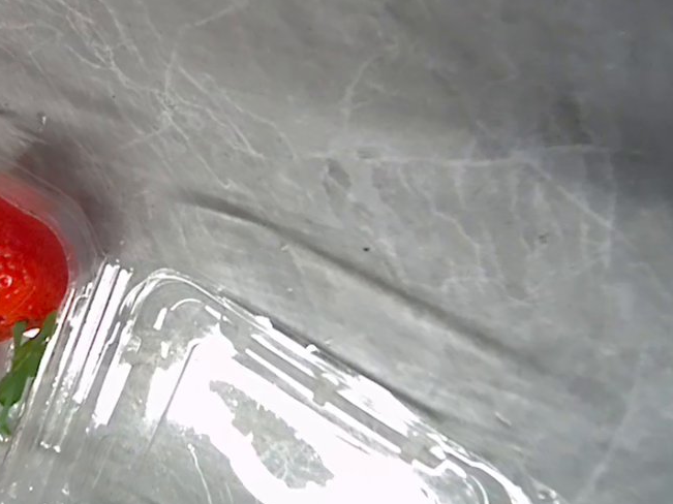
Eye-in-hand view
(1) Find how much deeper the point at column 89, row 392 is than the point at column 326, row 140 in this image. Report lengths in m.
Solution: Around 0.029m.
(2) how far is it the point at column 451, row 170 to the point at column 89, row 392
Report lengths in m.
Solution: Around 0.118m.
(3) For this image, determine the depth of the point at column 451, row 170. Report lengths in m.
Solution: Around 0.168m.
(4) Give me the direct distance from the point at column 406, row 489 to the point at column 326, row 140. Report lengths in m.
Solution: Around 0.084m.
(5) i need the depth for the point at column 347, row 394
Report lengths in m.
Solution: Around 0.185m.
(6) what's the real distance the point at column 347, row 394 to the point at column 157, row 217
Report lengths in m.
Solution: Around 0.065m.
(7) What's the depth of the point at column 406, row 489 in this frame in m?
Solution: Around 0.188m.
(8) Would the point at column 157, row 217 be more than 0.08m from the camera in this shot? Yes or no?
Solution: Yes.
